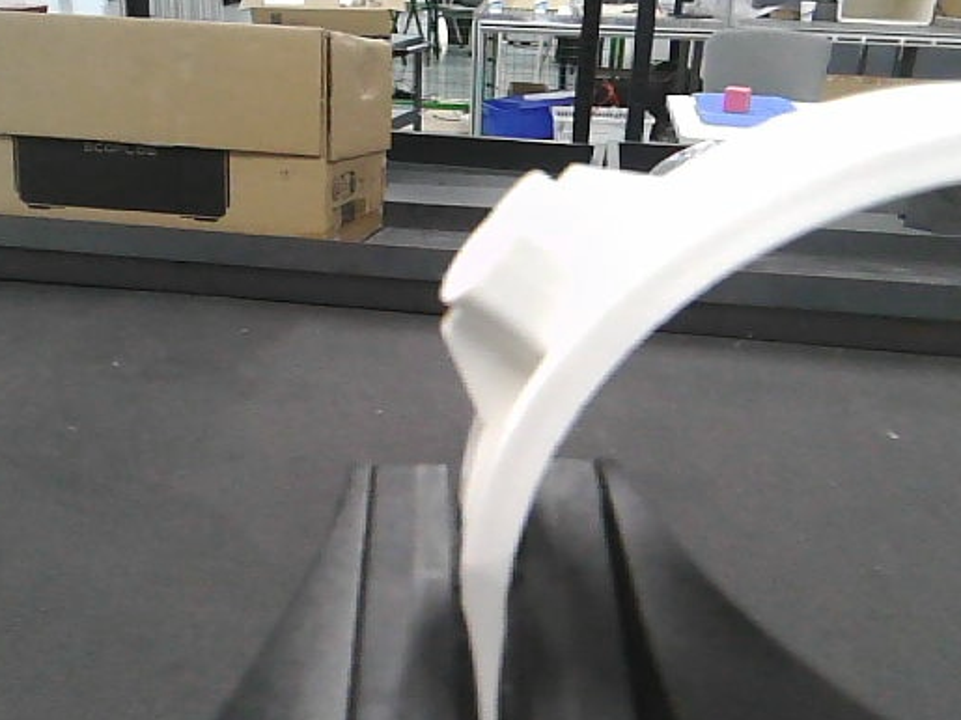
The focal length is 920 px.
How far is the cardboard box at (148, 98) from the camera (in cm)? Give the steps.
Actual size ≈ 21.8 cm
Edges: (142, 223), (153, 21)
Apparent size = √((153 − 142)² + (223 − 21)²) = 202 px
Depth = focal length × actual size / apparent size = 920 × 21.8 / 202 = 99.3 cm
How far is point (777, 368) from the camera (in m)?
0.900
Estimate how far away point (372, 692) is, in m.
0.074
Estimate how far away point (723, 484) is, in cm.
71.3
